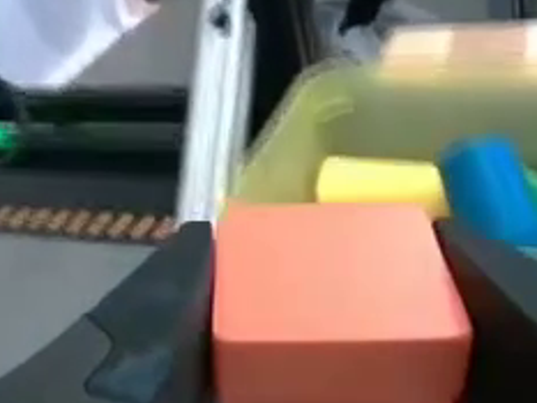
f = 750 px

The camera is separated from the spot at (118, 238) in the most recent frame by 192.4 centimetres.
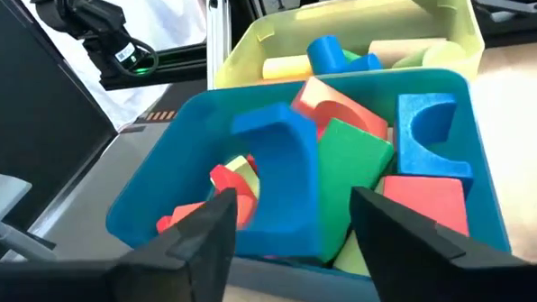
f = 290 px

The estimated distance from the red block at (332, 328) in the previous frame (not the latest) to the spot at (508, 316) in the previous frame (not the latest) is 2.0 centimetres.
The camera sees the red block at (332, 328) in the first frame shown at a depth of 8.8 centimetres.
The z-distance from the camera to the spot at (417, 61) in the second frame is 20.8 centimetres.
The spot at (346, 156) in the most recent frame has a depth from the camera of 13.9 centimetres.
